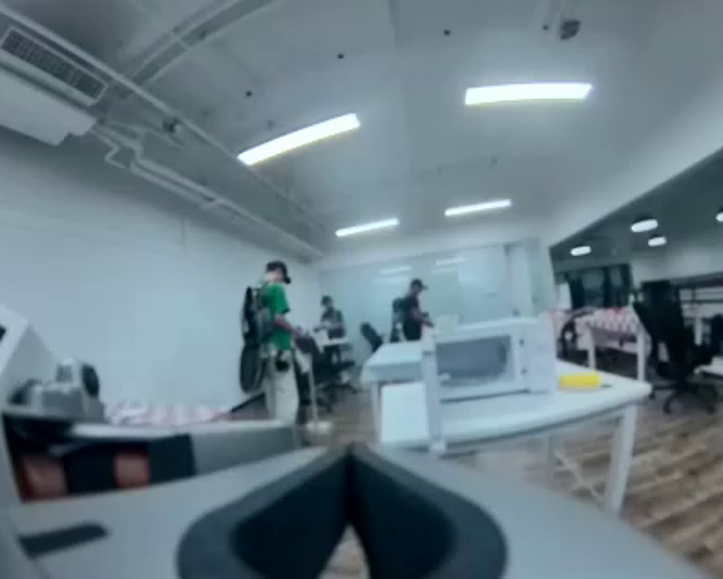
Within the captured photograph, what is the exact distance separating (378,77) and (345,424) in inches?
149.85

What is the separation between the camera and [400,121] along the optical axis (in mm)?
3529

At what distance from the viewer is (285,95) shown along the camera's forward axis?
2747mm

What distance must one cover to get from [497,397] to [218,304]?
3.623 m

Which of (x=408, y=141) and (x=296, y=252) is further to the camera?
(x=296, y=252)

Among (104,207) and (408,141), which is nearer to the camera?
(104,207)

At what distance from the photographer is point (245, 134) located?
10.659ft

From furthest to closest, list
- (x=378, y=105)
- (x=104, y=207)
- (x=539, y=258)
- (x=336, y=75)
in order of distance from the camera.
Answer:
(x=539, y=258), (x=378, y=105), (x=336, y=75), (x=104, y=207)

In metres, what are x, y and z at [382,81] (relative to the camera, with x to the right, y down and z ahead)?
(0.251, -2.370, 2.741)

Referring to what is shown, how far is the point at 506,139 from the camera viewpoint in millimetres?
4030

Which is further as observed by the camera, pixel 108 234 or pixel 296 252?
pixel 296 252

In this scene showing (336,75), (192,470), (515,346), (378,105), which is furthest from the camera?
(378,105)

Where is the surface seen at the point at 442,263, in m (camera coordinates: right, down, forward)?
(1.772, -0.569, 5.882)

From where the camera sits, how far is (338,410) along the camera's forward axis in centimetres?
319.4

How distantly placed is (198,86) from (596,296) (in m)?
7.447

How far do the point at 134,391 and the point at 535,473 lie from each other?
3.405 metres

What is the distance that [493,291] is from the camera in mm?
5562

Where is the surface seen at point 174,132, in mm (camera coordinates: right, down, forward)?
(-1521, -1326, 1841)

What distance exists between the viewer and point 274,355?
85.32 inches

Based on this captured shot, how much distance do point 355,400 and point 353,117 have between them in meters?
3.288

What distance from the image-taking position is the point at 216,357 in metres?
3.279

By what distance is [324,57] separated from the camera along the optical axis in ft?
7.558

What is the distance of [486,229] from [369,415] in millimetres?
4805
